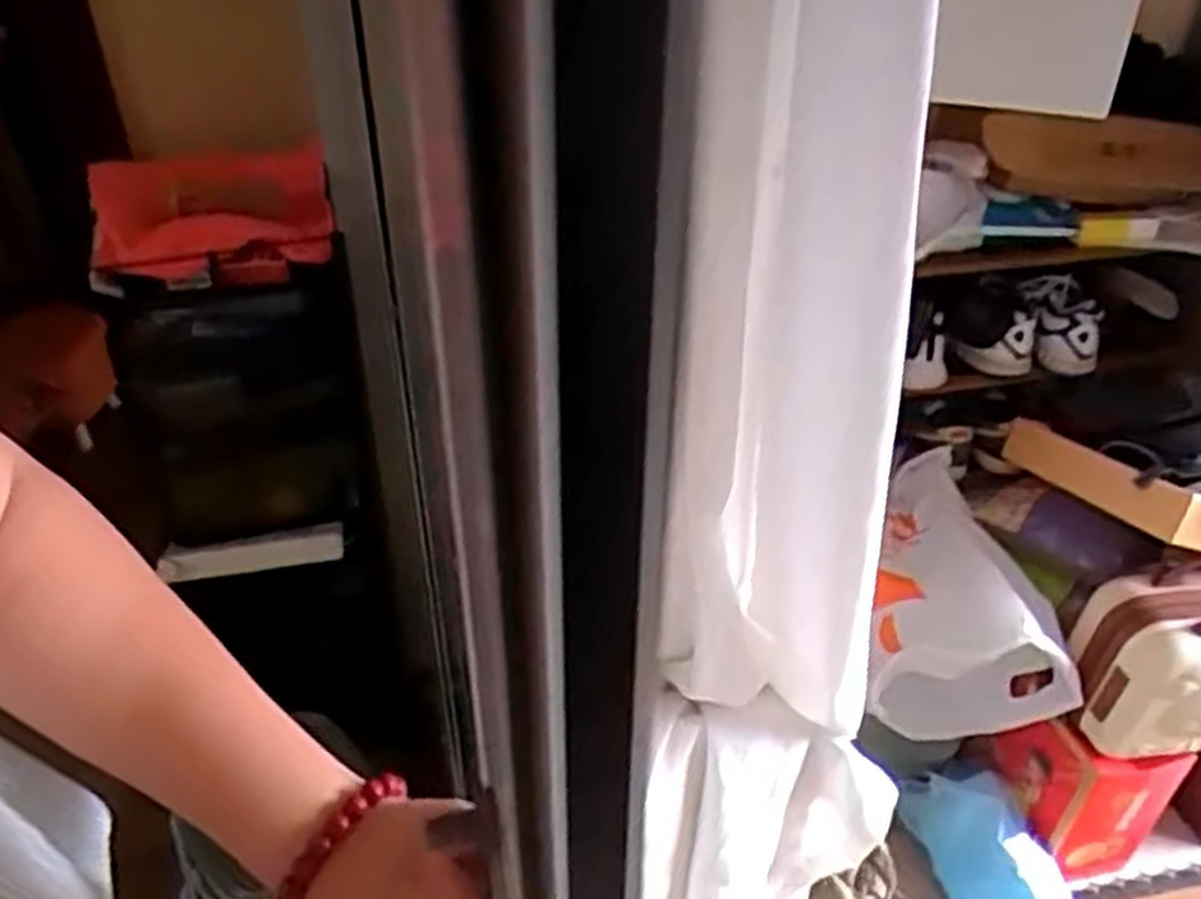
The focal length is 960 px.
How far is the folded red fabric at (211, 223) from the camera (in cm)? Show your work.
Edges: (93, 231), (332, 209)
Actual span ≈ 26.8 cm
Span in pixels = √((332 − 93)² + (231 − 209)²) = 240 px
Depth = focal length × actual span / span in pixels = 960 × 26.8 / 240 = 107.2 cm
